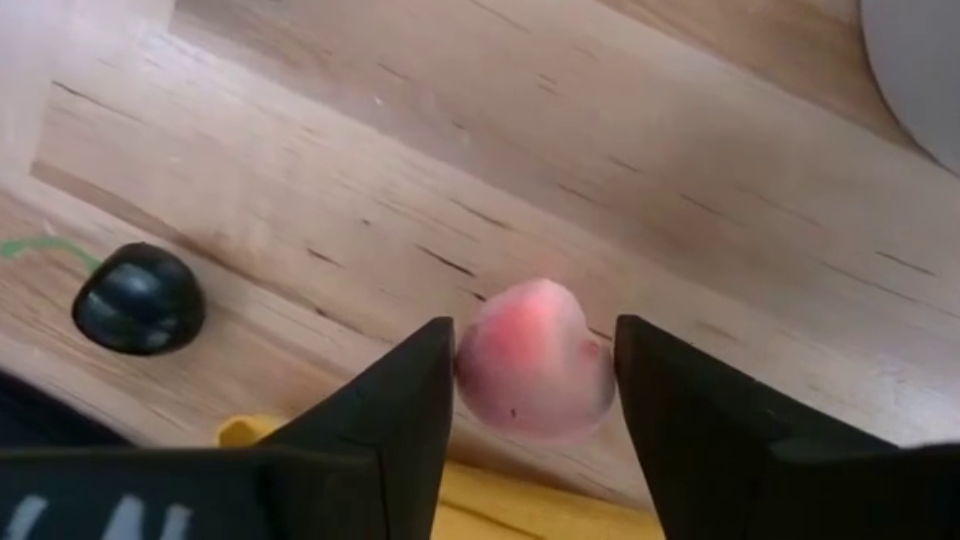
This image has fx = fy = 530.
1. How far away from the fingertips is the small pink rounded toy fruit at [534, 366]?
1.3 cm from the fingertips.
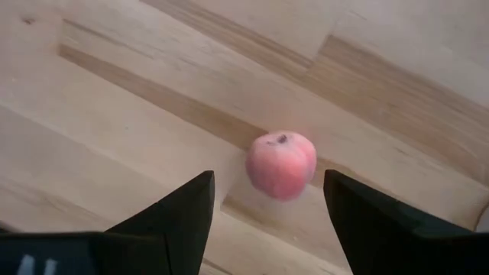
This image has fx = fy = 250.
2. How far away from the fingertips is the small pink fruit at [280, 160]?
0.9 cm from the fingertips.
